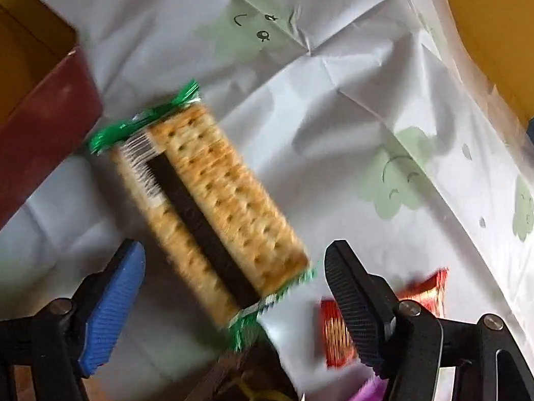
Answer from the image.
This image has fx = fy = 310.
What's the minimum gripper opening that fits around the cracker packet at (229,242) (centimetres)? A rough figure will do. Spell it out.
Five centimetres
